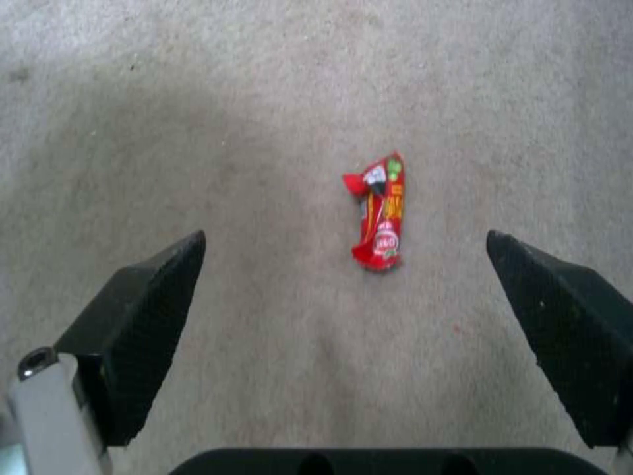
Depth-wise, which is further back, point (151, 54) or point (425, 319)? point (151, 54)
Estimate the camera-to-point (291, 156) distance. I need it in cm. 26.4
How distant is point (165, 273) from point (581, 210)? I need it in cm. 27.8
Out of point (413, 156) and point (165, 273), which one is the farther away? point (413, 156)
